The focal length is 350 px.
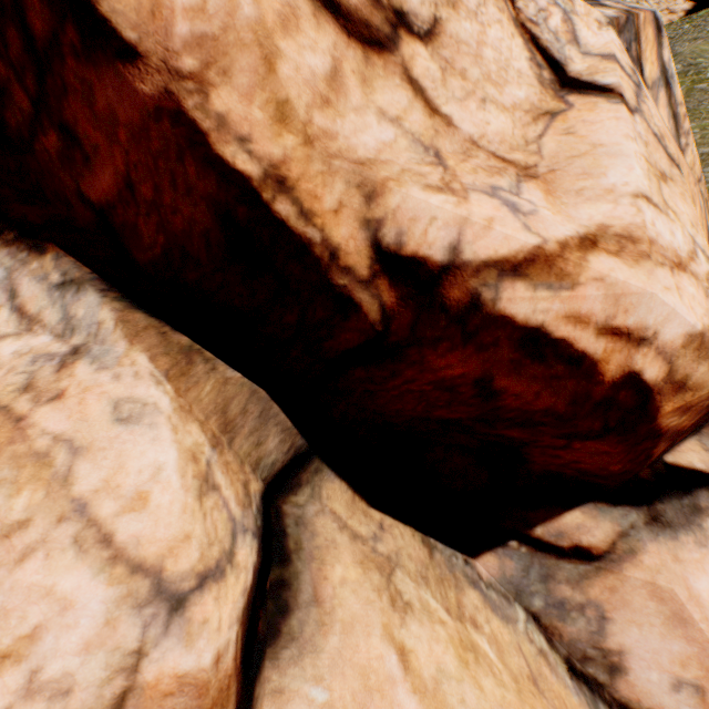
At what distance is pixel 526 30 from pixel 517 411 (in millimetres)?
6066

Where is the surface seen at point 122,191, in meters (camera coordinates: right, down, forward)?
(-2.23, -1.57, 3.41)

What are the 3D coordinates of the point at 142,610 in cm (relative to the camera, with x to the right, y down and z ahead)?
(-137, 165, 229)

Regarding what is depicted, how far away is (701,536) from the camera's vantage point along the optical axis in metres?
4.30

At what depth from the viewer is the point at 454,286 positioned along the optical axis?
348 centimetres

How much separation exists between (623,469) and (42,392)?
242 inches

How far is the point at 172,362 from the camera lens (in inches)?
142

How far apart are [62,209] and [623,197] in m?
6.31

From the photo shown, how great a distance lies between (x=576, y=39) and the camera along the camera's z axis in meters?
6.00

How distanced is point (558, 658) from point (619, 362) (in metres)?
3.70

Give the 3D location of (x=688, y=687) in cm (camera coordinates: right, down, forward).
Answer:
(368, 367, 390)

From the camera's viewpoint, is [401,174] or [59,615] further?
[401,174]

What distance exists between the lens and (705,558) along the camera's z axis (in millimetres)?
4188

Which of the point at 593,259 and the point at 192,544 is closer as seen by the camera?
the point at 192,544

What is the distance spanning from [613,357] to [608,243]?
1.23m

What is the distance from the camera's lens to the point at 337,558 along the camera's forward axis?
3971 mm

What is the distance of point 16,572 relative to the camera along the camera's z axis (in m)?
2.24

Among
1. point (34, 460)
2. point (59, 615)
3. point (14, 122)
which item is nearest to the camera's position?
point (59, 615)

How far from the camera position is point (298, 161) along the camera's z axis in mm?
3324

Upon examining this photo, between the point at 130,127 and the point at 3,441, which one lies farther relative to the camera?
the point at 130,127

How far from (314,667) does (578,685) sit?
3292 millimetres

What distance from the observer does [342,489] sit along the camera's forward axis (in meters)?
4.76

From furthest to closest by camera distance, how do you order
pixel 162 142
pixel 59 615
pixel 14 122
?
pixel 14 122 > pixel 162 142 > pixel 59 615
